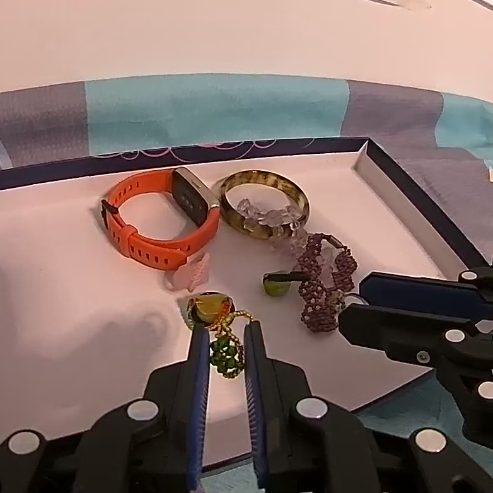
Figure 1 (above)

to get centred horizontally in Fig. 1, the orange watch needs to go right.
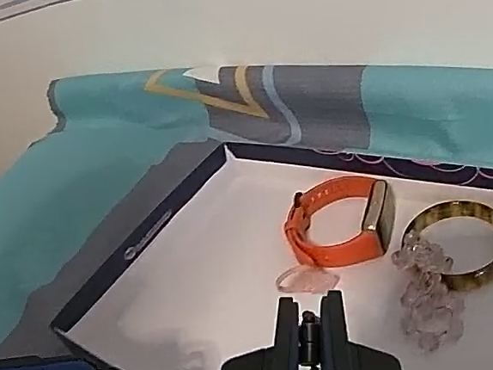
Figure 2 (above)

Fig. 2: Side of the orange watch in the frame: right.
